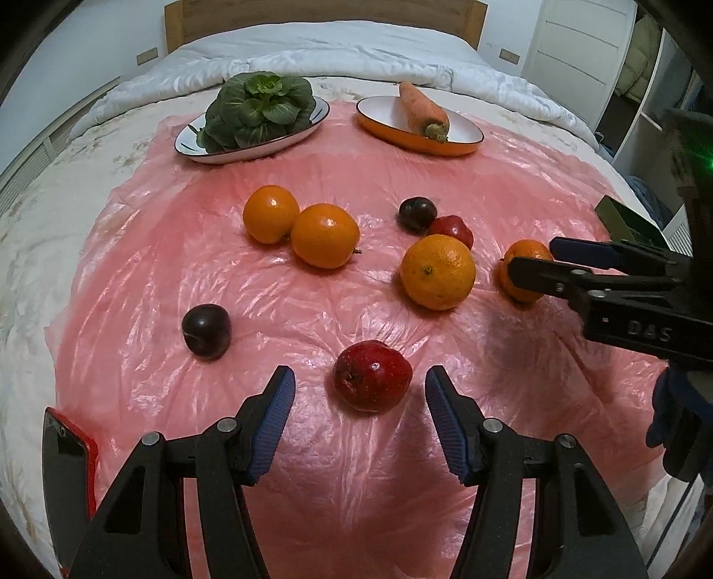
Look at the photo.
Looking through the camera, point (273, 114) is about 214 mm away.
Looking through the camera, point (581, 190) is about 283 mm away.
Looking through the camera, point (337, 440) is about 115 mm away.
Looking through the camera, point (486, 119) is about 389 mm away.
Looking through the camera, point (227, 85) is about 190 mm away.
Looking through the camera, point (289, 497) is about 98 mm away.
